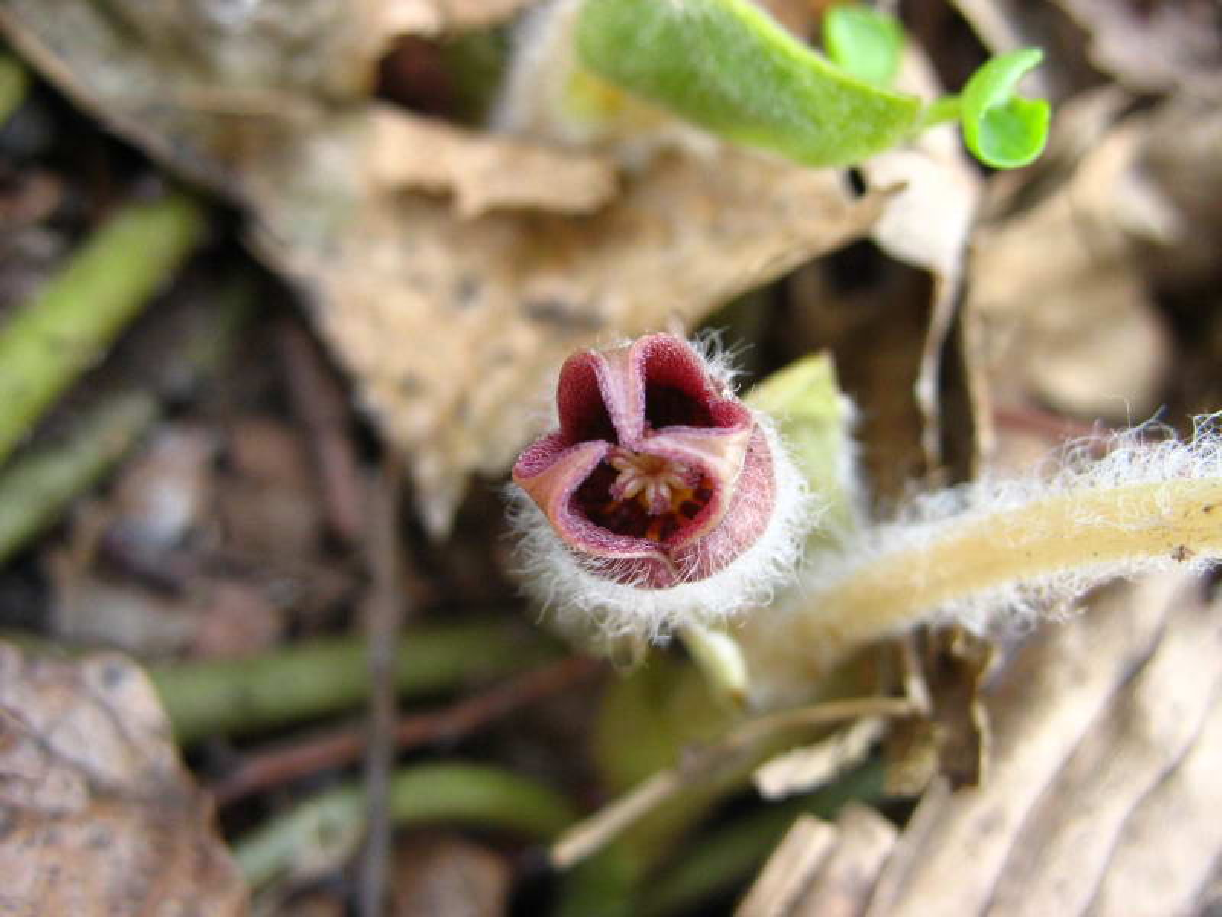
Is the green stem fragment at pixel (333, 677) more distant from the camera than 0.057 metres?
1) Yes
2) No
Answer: 1) Yes
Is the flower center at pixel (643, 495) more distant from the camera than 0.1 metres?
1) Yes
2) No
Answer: 2) No
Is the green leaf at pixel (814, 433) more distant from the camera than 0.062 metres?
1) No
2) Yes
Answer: 2) Yes
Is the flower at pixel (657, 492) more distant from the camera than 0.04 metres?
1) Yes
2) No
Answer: 1) Yes
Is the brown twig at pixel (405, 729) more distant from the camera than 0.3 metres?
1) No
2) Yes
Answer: 1) No
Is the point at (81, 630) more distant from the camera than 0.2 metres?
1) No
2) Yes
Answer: 1) No
